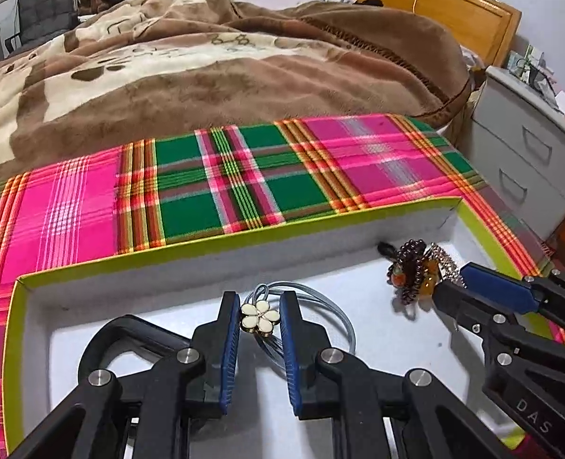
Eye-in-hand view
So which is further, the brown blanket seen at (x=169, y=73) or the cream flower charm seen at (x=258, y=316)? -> The brown blanket
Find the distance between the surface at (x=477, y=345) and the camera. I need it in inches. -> 5.6 inches
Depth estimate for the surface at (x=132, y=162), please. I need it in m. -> 0.208 meters
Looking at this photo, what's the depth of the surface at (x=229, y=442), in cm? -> 10.0 centimeters
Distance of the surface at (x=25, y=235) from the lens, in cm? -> 14.9 centimeters
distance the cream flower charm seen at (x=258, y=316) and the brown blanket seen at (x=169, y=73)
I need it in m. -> 0.505 meters
